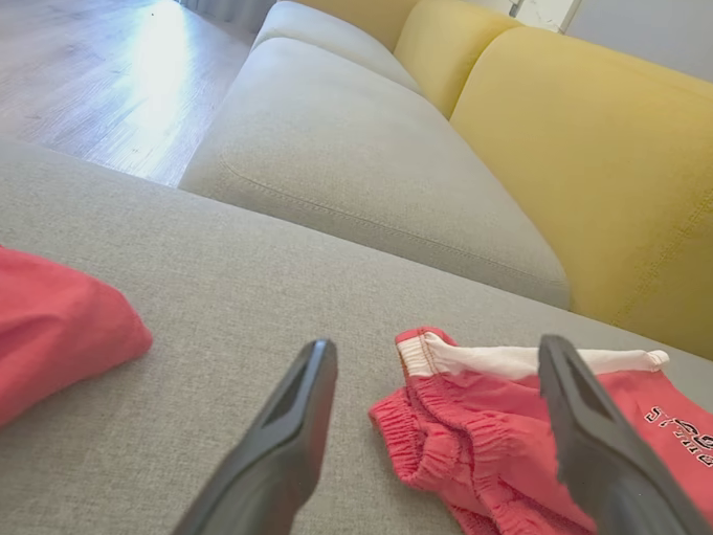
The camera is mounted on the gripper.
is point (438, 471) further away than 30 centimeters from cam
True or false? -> false
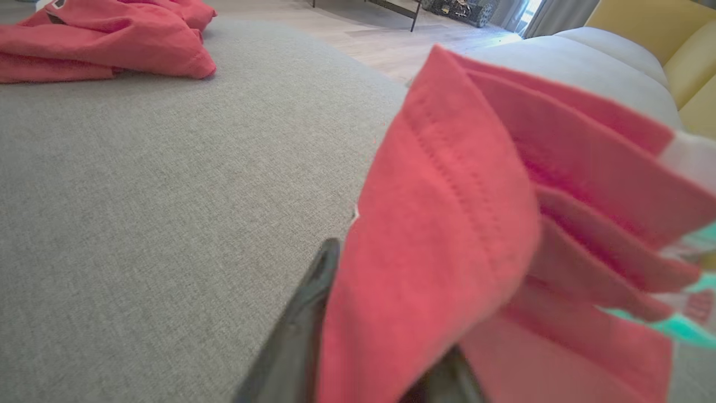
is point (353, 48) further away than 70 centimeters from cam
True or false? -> true
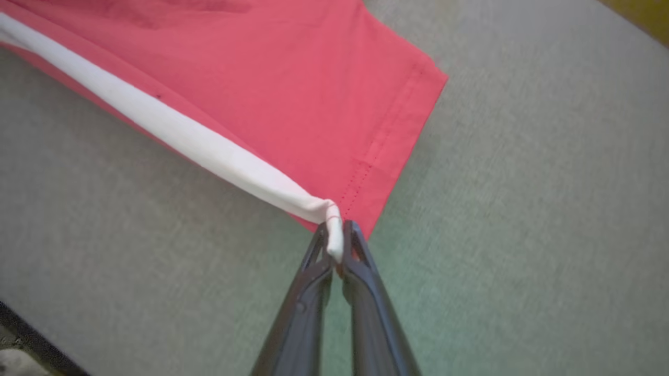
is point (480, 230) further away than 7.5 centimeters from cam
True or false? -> true
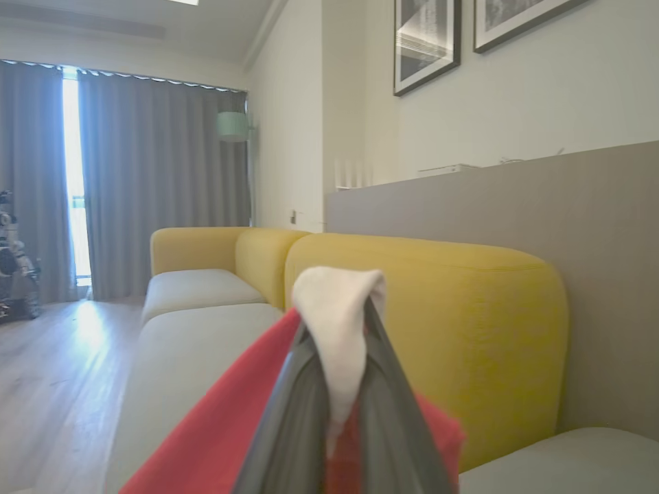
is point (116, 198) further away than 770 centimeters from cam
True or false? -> false
